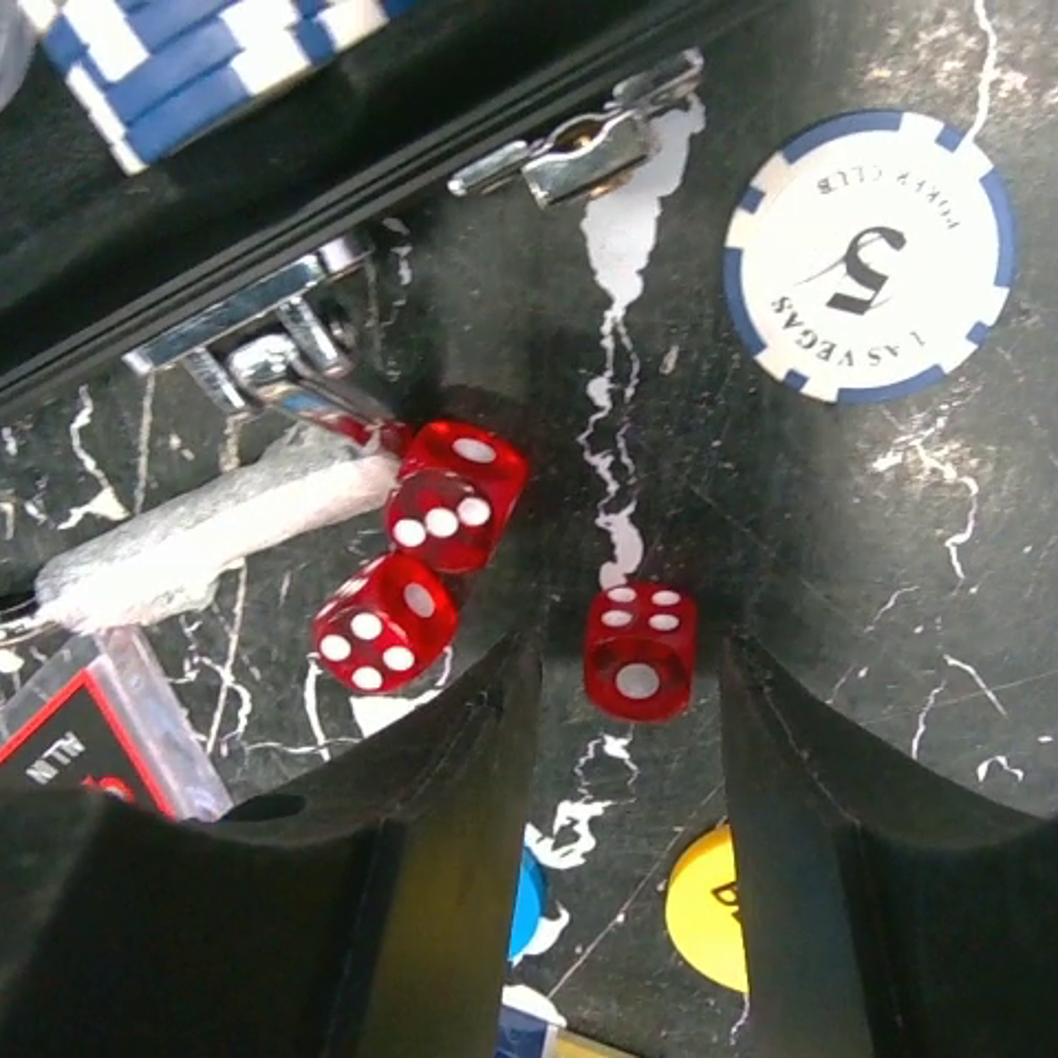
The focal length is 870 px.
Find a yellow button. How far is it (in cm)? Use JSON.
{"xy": [702, 920], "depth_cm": 18.1}
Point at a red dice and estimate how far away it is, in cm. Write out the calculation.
Location: (382, 629)
Edges: (344, 585), (425, 666)
Size in pixels = √((425 - 344)² + (666 - 585)²) = 115 px
Real size ≈ 1.9 cm
Depth = focal length × real size / size in pixels = 870 × 1.9 / 115 = 14.4 cm
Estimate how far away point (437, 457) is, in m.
0.13
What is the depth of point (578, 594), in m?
0.15
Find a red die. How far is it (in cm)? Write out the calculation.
Location: (642, 629)
Edges: (640, 585), (640, 719)
Size in pixels = 719 - 585 = 134 px
Real size ≈ 2.2 cm
Depth = focal length × real size / size in pixels = 870 × 2.2 / 134 = 14.3 cm
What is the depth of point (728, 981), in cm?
18.6
